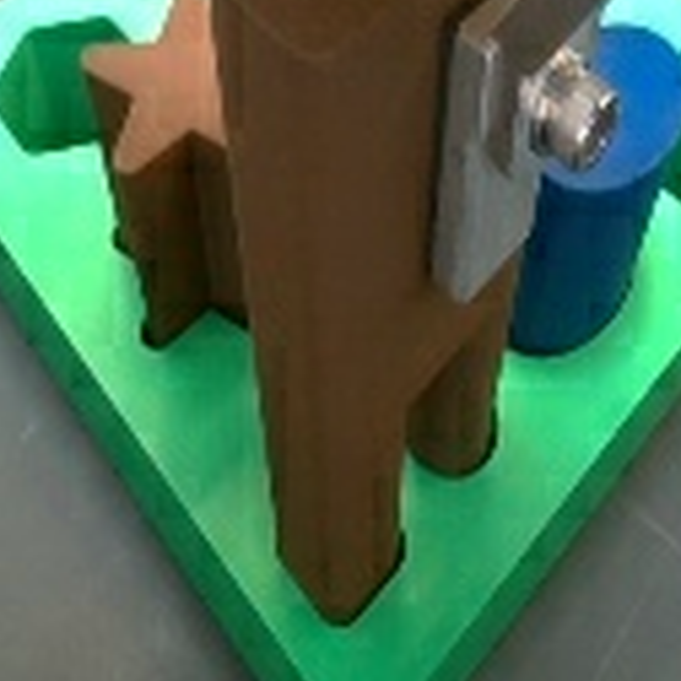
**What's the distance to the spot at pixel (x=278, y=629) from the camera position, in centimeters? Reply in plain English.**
The distance between the lens and the spot at pixel (x=278, y=629) is 20.1 centimeters.

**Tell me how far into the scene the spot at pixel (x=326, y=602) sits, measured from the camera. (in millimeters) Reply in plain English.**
In camera coordinates, the spot at pixel (x=326, y=602) has a depth of 192 millimeters.

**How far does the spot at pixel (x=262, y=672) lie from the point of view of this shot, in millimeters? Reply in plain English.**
The spot at pixel (x=262, y=672) has a depth from the camera of 230 millimeters.

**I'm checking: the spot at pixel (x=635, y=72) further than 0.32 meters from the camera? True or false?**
False

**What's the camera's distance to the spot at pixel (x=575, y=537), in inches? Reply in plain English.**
The spot at pixel (x=575, y=537) sits 10.3 inches from the camera.

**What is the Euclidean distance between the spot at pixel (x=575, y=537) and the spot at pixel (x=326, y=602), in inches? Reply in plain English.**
distance from the spot at pixel (x=575, y=537) to the spot at pixel (x=326, y=602) is roughly 4.1 inches

